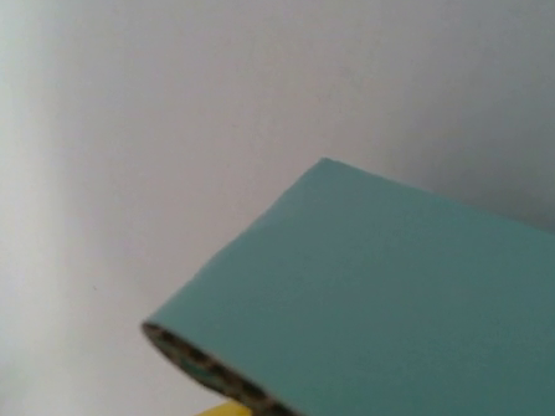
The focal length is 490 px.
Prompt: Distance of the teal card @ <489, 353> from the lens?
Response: 0.047 metres

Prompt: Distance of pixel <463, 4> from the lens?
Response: 0.064 metres

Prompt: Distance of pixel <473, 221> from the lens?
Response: 0.057 metres

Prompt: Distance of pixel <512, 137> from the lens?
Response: 0.065 metres

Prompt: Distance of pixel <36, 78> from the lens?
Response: 0.156 metres

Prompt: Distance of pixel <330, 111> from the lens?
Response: 0.085 metres

